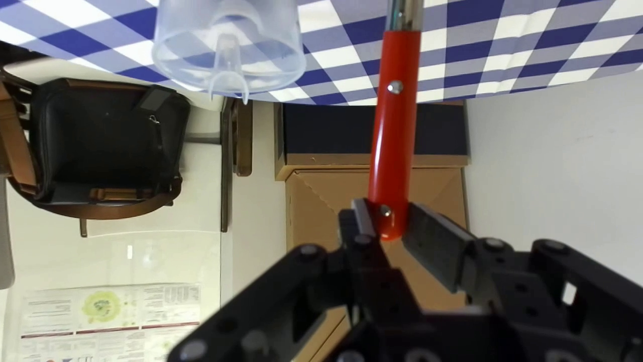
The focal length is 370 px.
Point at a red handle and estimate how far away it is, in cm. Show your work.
Location: (394, 132)
Endpoints: (384, 239), (403, 31)
Size in the image = √((403 − 384)² + (239 − 31)²) = 209 px
Physical size ≈ 8.7 cm
Distance = focal length × physical size ÷ size in the image = 370 × 8.7 ÷ 209 = 15.4 cm
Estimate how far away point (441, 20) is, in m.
0.335
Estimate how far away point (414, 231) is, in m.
0.154
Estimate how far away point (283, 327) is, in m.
0.100
